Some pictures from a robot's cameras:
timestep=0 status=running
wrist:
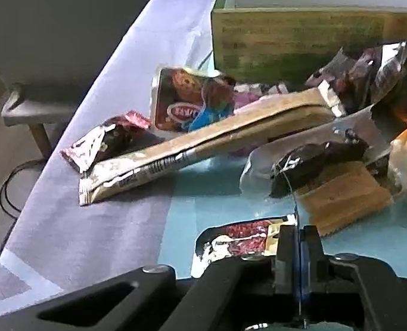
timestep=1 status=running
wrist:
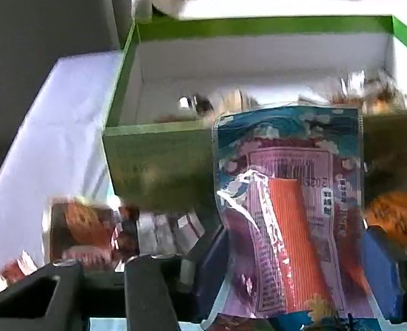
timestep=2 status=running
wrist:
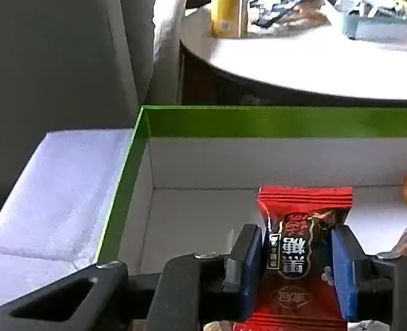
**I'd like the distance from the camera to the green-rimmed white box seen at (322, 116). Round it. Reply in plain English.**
0.30 metres from the camera.

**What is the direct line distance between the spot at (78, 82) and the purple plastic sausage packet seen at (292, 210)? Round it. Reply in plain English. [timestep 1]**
It comes to 0.39 metres.

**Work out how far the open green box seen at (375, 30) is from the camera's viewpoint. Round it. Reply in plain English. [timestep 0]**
The camera is 0.31 metres from the open green box seen at (375, 30).

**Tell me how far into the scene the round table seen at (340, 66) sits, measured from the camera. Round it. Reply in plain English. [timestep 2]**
0.80 metres or so.

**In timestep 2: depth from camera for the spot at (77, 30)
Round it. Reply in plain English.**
About 0.49 metres from the camera.

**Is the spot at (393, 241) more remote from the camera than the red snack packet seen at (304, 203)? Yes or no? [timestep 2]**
Yes.

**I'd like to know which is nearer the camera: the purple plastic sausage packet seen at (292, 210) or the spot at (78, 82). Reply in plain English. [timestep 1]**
The purple plastic sausage packet seen at (292, 210), I think.

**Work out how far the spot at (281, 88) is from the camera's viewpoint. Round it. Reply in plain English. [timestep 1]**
It's 0.44 metres away.

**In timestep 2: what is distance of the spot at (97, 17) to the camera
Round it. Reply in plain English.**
Roughly 0.48 metres from the viewpoint.

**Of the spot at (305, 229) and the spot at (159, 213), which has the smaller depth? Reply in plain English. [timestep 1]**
The spot at (305, 229) sits closer.

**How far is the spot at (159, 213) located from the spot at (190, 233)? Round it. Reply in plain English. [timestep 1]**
Around 0.04 metres.

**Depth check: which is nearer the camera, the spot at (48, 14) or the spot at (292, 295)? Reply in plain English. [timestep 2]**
It's the spot at (292, 295).

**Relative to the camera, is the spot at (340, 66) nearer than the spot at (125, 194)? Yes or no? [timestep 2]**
No.

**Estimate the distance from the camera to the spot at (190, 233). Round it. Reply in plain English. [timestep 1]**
Looks like 0.28 metres.

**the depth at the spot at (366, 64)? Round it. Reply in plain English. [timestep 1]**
I'd say 0.47 metres.

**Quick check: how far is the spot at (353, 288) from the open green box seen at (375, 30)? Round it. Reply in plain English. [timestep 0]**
My estimate is 0.27 metres.

